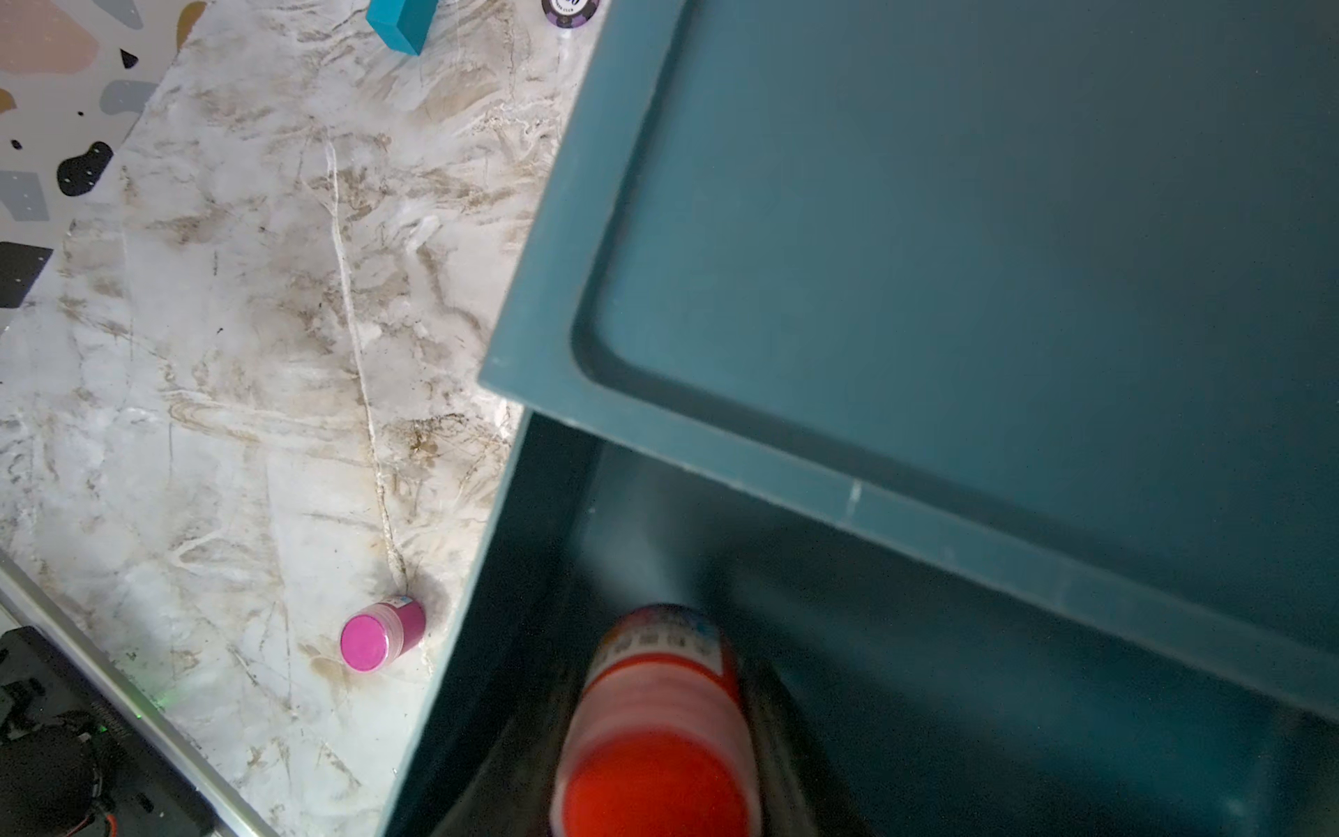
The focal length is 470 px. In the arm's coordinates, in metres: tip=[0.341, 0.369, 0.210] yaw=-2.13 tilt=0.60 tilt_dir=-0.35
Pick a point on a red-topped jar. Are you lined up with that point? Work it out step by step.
Red-topped jar: pixel (653, 783)
Going straight down, the gripper lands at: (662, 683)
Gap right in the picture ≈ 0.003 m
Gap up in the picture ≈ -0.001 m
Picture right, in the arm's axes = (cos(yaw), sin(yaw)) = (cos(-2.13), sin(-2.13)) = (-0.531, -0.848)
Picture up, in the arm's axes = (-sin(yaw), cos(yaw)) = (0.848, -0.531)
Move = gap right * picture right + gap up * picture up = 0.003 * (-0.531, -0.848) + (-0.001) * (0.848, -0.531) = (-0.002, -0.002) m
Target = tip + move = (0.341, 0.369) + (-0.002, -0.002) = (0.339, 0.367) m
Distance to move = sqrt((-0.002)^2 + (-0.002)^2) = 0.003 m
Lined up (within 0.02 m)? 0.003 < 0.02, so yes
